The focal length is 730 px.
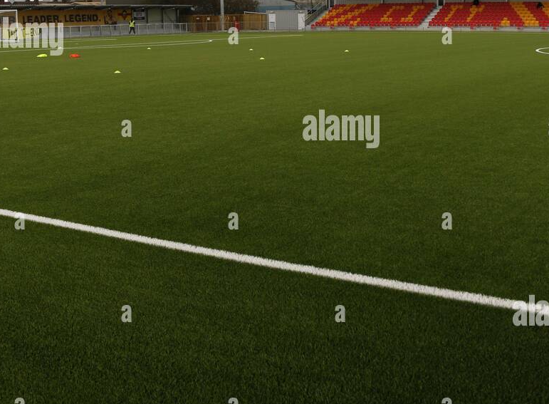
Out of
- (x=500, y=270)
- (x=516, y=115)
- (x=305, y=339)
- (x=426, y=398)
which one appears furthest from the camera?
(x=516, y=115)

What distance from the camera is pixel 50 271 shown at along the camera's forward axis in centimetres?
502

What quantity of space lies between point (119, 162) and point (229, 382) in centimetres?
536

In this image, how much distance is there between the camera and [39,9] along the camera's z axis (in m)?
62.6

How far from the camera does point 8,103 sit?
1412 centimetres

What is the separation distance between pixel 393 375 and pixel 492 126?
7611mm

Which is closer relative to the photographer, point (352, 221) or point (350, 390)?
point (350, 390)

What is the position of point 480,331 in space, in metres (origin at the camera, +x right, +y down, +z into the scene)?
(1.11, 0.70, 3.87)

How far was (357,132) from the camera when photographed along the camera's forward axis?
9.98m

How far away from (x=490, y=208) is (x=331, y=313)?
2574 millimetres

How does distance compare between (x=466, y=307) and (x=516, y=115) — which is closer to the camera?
(x=466, y=307)

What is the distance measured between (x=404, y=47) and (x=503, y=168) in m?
27.8

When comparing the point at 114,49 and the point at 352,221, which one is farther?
the point at 114,49

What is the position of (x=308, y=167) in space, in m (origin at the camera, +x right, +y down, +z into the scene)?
(0.38, -0.38, 7.96)

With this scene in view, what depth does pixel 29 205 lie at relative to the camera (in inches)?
263

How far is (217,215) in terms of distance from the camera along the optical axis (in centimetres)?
621

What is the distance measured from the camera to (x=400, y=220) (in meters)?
5.92

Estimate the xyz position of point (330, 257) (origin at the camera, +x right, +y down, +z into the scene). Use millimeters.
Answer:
(392, 384, 5061)

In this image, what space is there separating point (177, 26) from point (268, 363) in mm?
69012

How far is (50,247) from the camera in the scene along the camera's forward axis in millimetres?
5514

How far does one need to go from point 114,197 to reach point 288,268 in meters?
2.56

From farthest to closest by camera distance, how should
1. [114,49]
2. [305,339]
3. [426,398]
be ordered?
[114,49] → [305,339] → [426,398]

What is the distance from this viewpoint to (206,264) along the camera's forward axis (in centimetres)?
504
